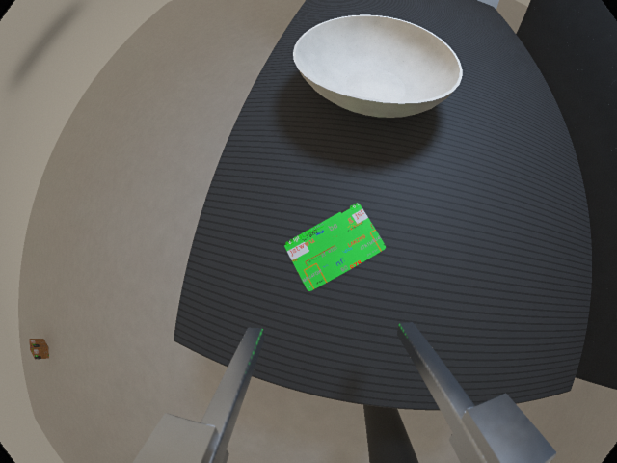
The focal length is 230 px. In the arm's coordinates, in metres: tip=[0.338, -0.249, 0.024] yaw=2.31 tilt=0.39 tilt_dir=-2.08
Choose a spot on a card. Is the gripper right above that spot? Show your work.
Card: pixel (334, 247)
Going straight down, the gripper lands at: (336, 317)
Offset right in the picture: about -0.001 m
Offset up in the picture: about 0.067 m
Picture right, in the arm's axes = (cos(yaw), sin(yaw)) = (cos(2.31), sin(2.31)) = (-0.674, 0.739)
Picture up, in the arm's axes = (-sin(yaw), cos(yaw)) = (-0.739, -0.674)
Move = offset right * picture right + offset up * picture up = -0.001 * (-0.674, 0.739) + 0.067 * (-0.739, -0.674) = (-0.049, -0.046) m
New position = tip + move = (0.338, -0.249) + (-0.049, -0.046) = (0.289, -0.295) m
Distance to move = sqrt((-0.049)^2 + (-0.046)^2) = 0.067 m
Lined up (within 0.02 m)? 0.067 >= 0.02, so no
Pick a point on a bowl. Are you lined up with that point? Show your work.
Bowl: pixel (377, 65)
Going straight down, the gripper lands at: (336, 317)
Offset right in the picture: about 0.078 m
Offset up in the picture: about 0.325 m
Picture right, in the arm's axes = (cos(yaw), sin(yaw)) = (cos(2.31), sin(2.31)) = (-0.674, 0.739)
Picture up, in the arm's axes = (-sin(yaw), cos(yaw)) = (-0.739, -0.674)
Move = offset right * picture right + offset up * picture up = 0.078 * (-0.674, 0.739) + 0.325 * (-0.739, -0.674) = (-0.293, -0.161) m
New position = tip + move = (0.338, -0.249) + (-0.293, -0.161) = (0.045, -0.410) m
Distance to move = sqrt((-0.293)^2 + (-0.161)^2) = 0.334 m
Lined up (within 0.02 m)? 0.334 >= 0.02, so no
